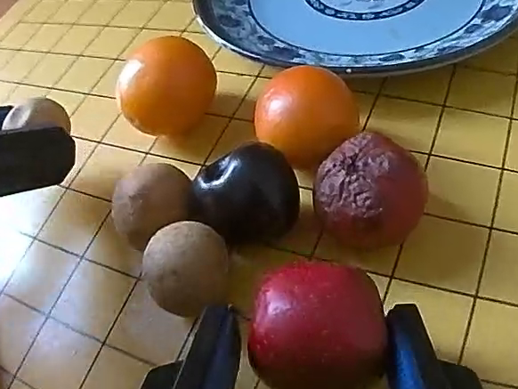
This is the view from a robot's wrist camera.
Prompt: Sliding the wrinkled dark-red fruit at pixel (370, 190) away from the dark purple plum at pixel (247, 192)? Push it right or left, as the camera sees it?
Response: Right.

Prompt: Of the two upright gridlines in a rule-of-thirds overlay, which one, left or right, is closer to the wrinkled dark-red fruit at pixel (370, 190)?
Response: Right.

Prompt: Scanning this photo from top to bottom, which of the red fruit at pixel (317, 339) or the wrinkled dark-red fruit at pixel (370, 190) do you reach last?
Response: The red fruit.

